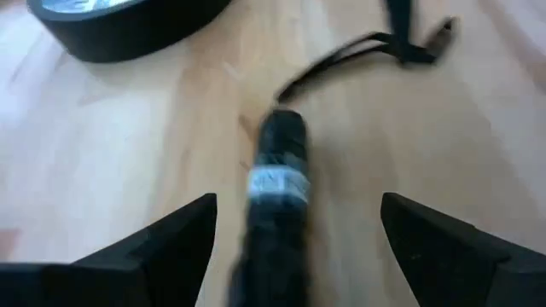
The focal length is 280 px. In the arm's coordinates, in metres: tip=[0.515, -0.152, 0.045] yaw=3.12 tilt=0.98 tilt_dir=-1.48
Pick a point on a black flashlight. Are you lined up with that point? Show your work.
Black flashlight: at (279, 184)
Where the gripper would land if it went straight down: (303, 214)
Error right in the image: about -0.009 m
Error up in the image: about 0.013 m
Image right, in the arm's axes = (cos(yaw), sin(yaw)) = (cos(3.12), sin(3.12)) = (-1.000, 0.022)
Image up, in the arm's axes = (-sin(yaw), cos(yaw)) = (-0.022, -1.000)
Move = error right * image right + error up * image up = -0.009 * (-1.000, 0.022) + 0.013 * (-0.022, -1.000) = (0.009, -0.013) m
New position = tip + move = (0.515, -0.152) + (0.009, -0.013) = (0.524, -0.165) m
Length of the move = sqrt(0.009^2 + (-0.013)^2) = 0.016 m
Lined up (within 0.02 m)? 0.016 < 0.02, so yes
